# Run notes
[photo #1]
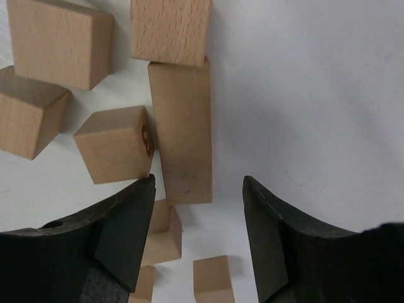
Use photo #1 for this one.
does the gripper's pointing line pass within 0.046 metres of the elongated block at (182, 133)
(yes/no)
Yes.

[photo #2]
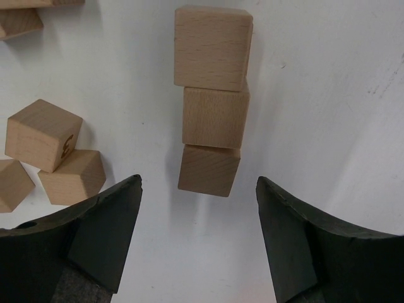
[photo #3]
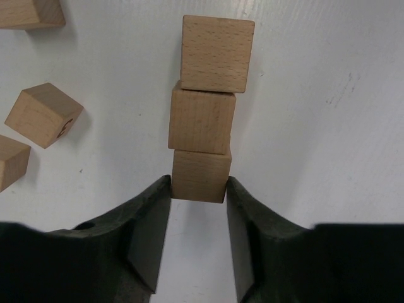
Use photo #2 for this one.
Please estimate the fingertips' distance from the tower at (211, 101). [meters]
~0.056 metres.

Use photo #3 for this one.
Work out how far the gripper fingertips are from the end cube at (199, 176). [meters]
~0.019 metres.

